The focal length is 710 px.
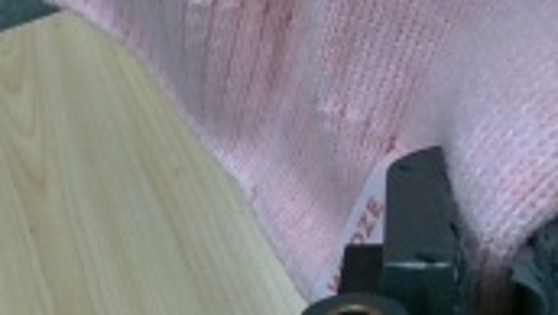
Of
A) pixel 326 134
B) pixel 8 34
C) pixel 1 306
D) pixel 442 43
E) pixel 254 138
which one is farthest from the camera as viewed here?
pixel 8 34

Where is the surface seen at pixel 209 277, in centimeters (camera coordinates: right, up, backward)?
(-3.3, -6.1, -37.0)

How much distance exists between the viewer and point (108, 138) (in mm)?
436

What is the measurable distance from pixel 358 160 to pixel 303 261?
0.036 meters

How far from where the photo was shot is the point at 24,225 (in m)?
0.409

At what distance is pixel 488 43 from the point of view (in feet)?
0.336

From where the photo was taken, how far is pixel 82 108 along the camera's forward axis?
1.488ft

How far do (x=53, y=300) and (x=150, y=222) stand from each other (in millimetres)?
60

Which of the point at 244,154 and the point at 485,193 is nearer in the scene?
the point at 485,193

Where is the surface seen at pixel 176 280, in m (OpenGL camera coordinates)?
(-0.049, -0.062, -0.372)

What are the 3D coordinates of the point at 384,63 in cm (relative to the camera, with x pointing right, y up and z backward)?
(2.1, 1.8, -13.7)

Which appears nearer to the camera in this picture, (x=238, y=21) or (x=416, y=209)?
(x=416, y=209)

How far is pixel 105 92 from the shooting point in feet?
1.507

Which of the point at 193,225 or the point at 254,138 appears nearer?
the point at 254,138

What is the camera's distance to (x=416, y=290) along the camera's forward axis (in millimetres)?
76

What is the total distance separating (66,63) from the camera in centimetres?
47.9

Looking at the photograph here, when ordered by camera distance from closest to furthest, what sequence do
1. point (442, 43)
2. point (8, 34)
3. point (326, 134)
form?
point (442, 43) < point (326, 134) < point (8, 34)

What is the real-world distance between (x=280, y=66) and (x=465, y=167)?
8.1 centimetres

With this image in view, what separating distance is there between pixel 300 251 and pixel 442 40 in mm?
76

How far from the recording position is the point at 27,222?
41.1 cm

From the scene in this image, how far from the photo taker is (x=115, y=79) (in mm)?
464

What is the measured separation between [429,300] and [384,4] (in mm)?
71

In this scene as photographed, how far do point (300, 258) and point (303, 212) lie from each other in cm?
1.2
